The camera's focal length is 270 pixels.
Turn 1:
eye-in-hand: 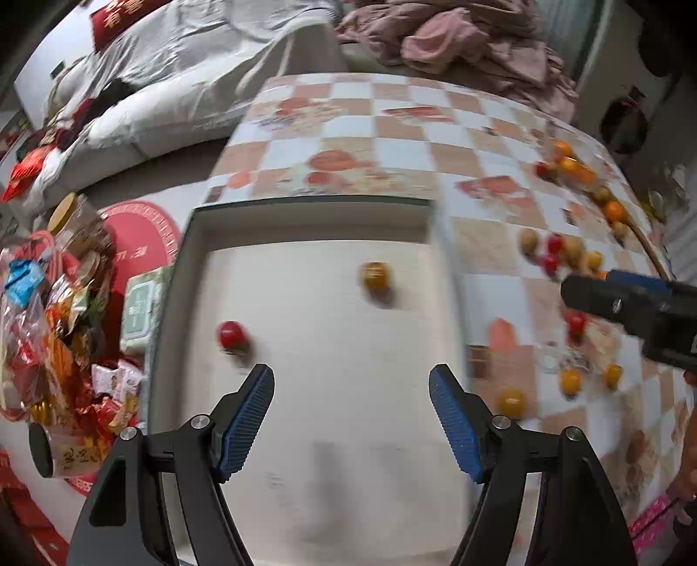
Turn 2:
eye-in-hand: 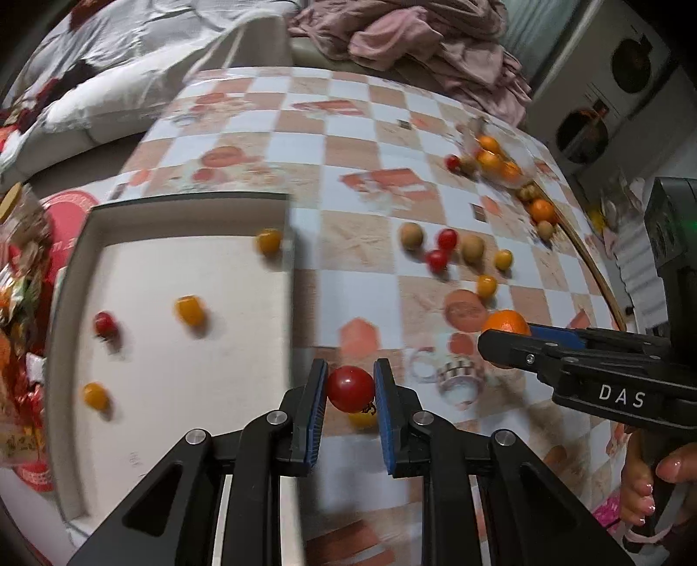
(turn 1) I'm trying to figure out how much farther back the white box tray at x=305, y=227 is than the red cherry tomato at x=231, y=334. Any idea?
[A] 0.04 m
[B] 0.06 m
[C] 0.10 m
B

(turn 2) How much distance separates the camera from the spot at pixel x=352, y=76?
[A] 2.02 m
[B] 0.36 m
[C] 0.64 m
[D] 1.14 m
B

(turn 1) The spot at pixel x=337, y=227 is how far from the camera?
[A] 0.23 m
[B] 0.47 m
A

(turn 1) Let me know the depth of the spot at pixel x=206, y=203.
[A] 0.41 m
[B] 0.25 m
B

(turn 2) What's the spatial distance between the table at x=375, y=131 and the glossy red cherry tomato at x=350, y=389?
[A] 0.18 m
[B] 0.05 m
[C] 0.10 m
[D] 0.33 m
D

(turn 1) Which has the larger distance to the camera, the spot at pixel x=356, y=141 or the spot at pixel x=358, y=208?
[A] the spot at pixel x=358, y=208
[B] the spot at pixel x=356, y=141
B

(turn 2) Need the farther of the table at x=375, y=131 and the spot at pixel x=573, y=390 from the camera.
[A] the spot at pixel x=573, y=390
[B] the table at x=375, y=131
B

